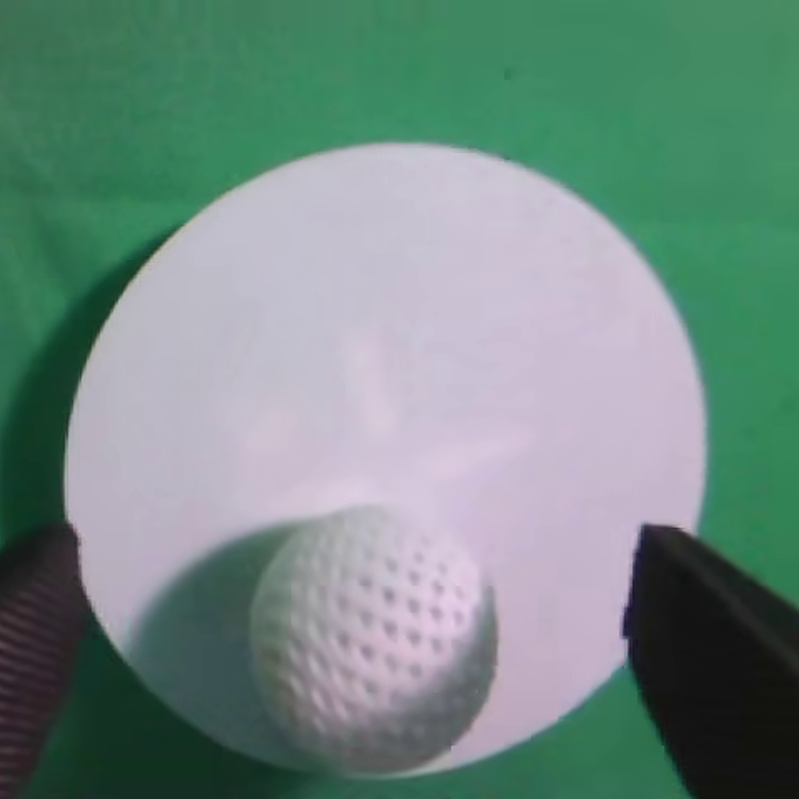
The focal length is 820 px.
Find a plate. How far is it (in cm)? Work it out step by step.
Pixel: (387, 333)
Opposite edges: (69, 431), (703, 481)
Span in the image = sqrt((703 - 69)**2 + (481 - 431)**2) = 636 px
Actual span ~ 12.1 cm
Depth = focal length * actual span / span in the image = 820 * 12.1 / 636 = 15.6 cm
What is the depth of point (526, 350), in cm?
15.4
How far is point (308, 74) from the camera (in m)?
0.160
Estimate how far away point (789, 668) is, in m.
0.081
